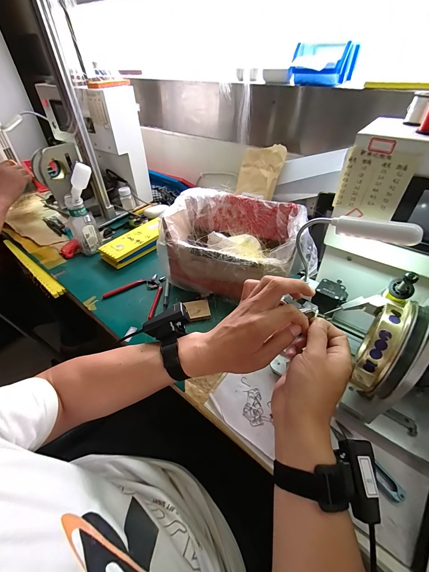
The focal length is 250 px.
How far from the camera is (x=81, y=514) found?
25.9 centimetres

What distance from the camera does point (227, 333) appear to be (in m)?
0.344

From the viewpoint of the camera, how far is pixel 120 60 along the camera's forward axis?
3.708ft

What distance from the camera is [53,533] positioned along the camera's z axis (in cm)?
21.4

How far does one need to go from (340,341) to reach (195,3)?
1052 millimetres

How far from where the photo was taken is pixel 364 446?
278 mm

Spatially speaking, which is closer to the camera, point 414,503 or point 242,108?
point 414,503

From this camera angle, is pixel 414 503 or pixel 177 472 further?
pixel 177 472

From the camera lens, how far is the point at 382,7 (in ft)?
2.395

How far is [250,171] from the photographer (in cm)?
74.3

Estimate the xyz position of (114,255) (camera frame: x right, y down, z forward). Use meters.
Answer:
(-0.255, -0.078, 0.644)

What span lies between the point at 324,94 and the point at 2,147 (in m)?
1.282

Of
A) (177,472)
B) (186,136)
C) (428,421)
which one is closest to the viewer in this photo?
(428,421)

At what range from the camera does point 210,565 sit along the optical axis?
0.323 m

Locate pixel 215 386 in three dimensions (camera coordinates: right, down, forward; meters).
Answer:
(0.002, 0.169, 0.425)

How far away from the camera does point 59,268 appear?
2.105 ft

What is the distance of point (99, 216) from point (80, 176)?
9.68 inches

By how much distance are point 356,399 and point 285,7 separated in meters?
1.060

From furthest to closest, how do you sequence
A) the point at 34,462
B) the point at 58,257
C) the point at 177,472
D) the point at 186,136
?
the point at 186,136 → the point at 58,257 → the point at 177,472 → the point at 34,462

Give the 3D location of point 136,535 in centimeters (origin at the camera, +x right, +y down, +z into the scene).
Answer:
(-9.1, 29.1, 29.6)

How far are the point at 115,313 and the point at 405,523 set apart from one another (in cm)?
54.4

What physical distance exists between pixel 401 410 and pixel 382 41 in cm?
107.3

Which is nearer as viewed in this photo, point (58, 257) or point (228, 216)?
point (228, 216)
